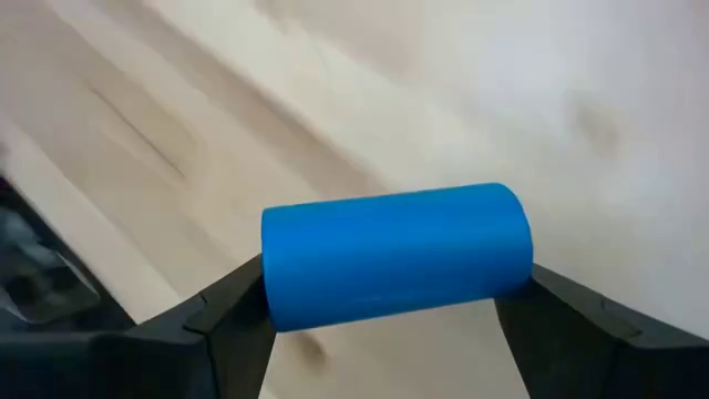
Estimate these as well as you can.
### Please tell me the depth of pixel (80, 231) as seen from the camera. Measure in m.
About 0.262 m

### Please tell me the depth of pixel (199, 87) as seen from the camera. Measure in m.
About 0.211 m

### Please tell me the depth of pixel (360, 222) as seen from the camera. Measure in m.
About 0.084 m

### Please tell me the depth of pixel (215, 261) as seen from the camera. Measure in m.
About 0.220 m

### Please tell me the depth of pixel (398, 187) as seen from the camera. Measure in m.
About 0.175 m

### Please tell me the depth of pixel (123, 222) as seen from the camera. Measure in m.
About 0.245 m

